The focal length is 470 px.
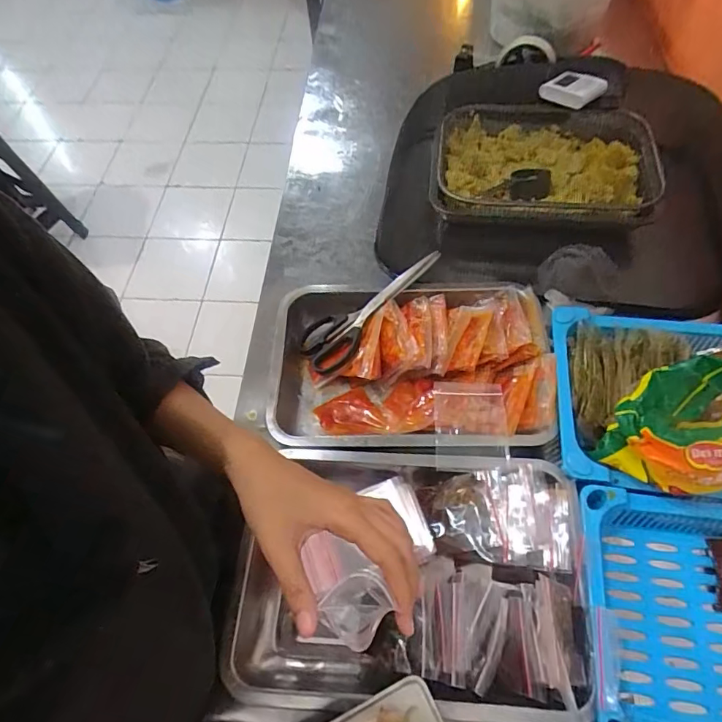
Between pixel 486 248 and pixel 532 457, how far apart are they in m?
0.35

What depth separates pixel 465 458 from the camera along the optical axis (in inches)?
18.11

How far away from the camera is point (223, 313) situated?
1731 millimetres

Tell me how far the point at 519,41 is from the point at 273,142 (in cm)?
153.1

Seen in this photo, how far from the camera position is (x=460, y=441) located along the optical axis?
467mm

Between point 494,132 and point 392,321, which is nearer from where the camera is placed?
point 392,321

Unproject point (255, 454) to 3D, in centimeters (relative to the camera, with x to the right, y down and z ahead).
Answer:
(-7.6, 6.8, 34.0)

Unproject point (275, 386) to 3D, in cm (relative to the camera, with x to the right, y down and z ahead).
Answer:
(-9.6, 2.8, 53.1)

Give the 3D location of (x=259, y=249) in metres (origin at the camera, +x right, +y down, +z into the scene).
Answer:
(-0.394, -0.431, 1.831)

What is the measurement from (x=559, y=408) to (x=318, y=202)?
461 mm

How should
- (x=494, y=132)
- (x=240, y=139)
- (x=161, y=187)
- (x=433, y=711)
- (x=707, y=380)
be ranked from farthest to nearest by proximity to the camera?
(x=240, y=139) > (x=161, y=187) > (x=494, y=132) > (x=707, y=380) > (x=433, y=711)

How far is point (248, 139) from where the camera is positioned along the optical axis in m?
2.19

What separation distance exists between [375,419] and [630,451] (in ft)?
0.81

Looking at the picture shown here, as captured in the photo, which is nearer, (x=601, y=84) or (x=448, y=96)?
(x=601, y=84)

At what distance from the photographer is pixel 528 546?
0.42 meters

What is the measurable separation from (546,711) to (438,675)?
0.08 meters

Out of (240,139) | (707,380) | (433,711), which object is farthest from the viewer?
(240,139)

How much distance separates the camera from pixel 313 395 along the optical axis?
553mm

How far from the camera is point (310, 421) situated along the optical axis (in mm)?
526

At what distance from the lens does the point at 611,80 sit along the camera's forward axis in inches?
21.08

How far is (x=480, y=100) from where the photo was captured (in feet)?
2.23

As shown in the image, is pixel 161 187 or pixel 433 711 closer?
pixel 433 711

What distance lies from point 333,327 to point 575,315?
276 millimetres
